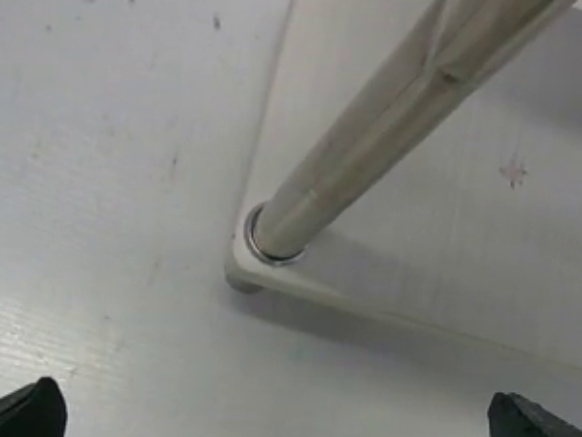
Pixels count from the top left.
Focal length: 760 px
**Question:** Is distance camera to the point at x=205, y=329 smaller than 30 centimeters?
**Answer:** Nope.

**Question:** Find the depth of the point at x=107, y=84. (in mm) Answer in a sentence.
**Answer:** From where the picture was taken, the point at x=107, y=84 is about 410 millimeters away.

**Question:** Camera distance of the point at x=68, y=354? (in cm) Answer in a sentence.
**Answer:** The point at x=68, y=354 sits 36.4 centimeters from the camera.

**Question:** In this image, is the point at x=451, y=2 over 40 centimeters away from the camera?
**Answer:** Nope.

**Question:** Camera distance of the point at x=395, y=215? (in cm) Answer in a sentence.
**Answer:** The depth of the point at x=395, y=215 is 35.9 centimeters.

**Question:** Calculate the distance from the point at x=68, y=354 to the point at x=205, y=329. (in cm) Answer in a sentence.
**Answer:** Measured in 3D, the distance from the point at x=68, y=354 to the point at x=205, y=329 is 6.9 centimeters.

